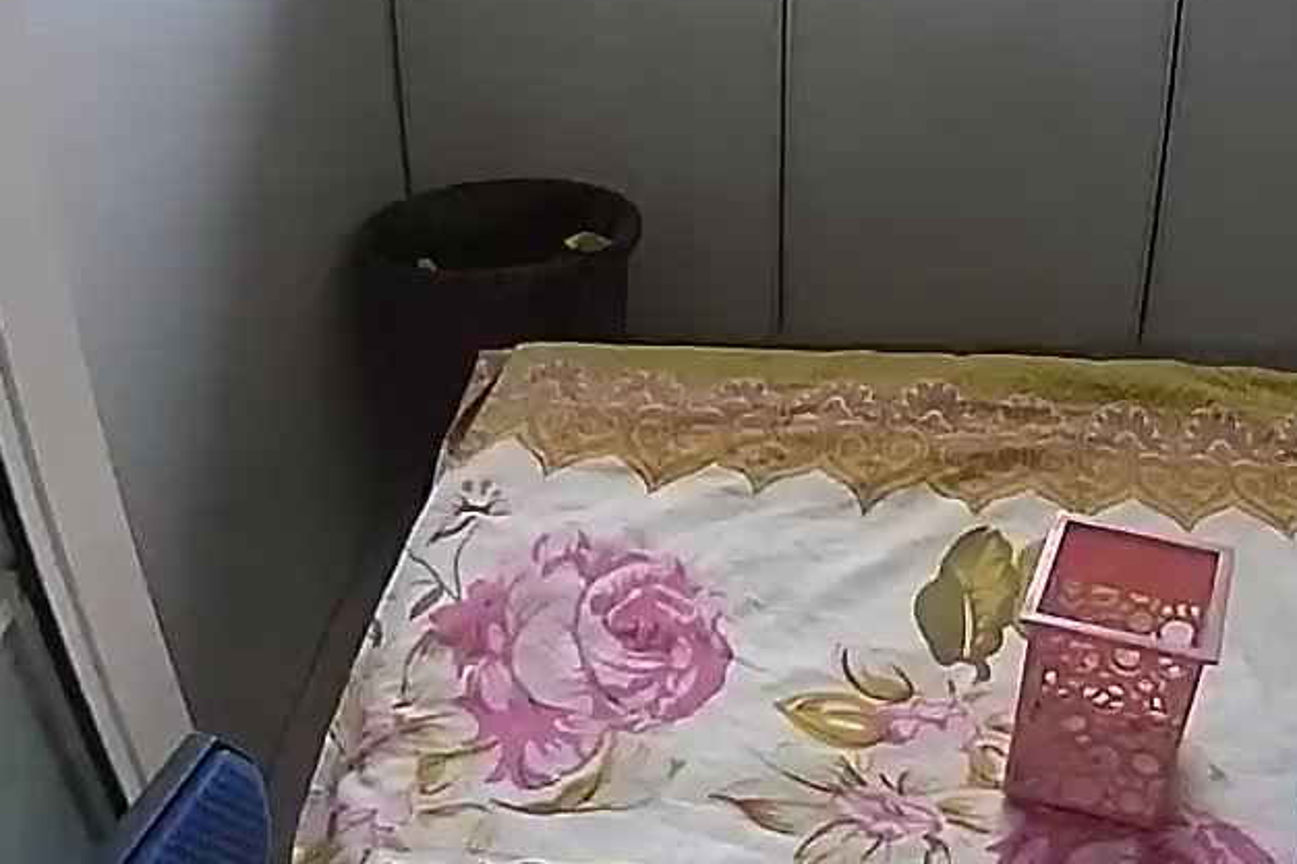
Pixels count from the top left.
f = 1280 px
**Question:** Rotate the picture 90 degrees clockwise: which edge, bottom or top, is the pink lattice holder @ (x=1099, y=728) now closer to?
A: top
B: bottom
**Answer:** B

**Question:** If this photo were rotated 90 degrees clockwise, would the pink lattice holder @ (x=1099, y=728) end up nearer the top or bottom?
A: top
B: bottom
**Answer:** B

